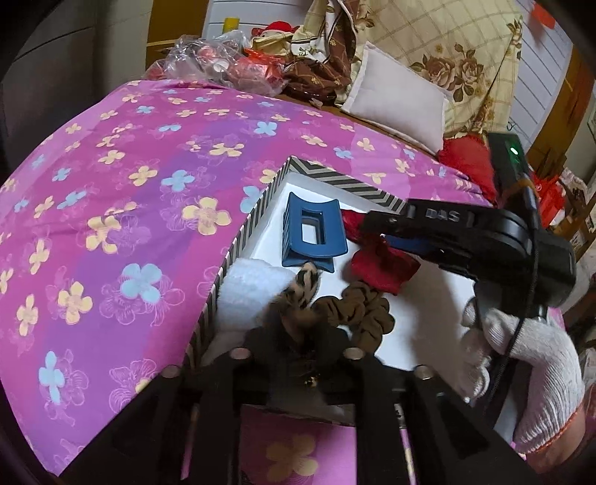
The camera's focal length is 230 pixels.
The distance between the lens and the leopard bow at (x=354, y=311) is 154mm.
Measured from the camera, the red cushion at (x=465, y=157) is 572mm away.
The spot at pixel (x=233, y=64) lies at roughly 516mm from the camera.
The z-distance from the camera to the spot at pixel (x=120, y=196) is 187mm.
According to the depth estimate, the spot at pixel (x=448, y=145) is 639mm from the camera.
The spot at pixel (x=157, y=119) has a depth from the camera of 297mm.
